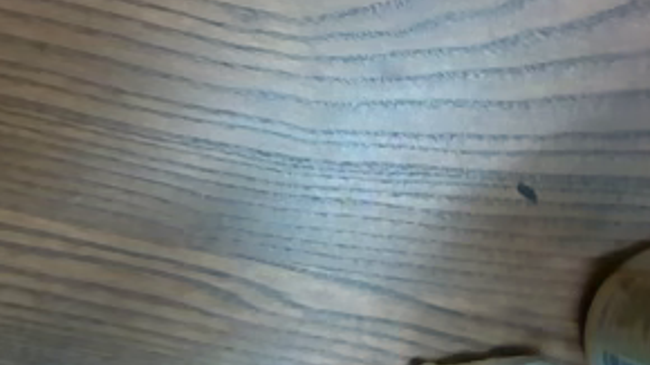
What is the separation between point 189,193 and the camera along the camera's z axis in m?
0.260

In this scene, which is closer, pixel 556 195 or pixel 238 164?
pixel 238 164

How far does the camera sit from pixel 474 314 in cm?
28.6

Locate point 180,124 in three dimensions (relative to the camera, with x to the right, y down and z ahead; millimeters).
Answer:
(-52, -21, 258)

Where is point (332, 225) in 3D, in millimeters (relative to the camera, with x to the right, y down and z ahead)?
(2, 16, 272)

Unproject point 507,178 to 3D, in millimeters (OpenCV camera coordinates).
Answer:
(65, -1, 285)

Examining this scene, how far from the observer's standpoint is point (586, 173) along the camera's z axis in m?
0.292

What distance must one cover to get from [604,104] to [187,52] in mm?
153

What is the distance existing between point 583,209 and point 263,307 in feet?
0.409

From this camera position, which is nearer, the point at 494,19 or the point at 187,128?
the point at 187,128

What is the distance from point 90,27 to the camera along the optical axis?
25.0cm

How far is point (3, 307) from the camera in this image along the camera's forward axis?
247mm

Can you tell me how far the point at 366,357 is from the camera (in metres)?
0.278

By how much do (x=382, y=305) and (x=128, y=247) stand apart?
0.097 meters

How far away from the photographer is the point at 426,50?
276 mm

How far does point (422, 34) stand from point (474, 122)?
3.7 centimetres

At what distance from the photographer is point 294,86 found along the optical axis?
266mm

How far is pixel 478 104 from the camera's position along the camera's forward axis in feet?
0.923

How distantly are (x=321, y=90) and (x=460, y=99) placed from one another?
5.1 centimetres

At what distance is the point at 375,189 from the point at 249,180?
0.151ft

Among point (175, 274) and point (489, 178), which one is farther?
point (489, 178)
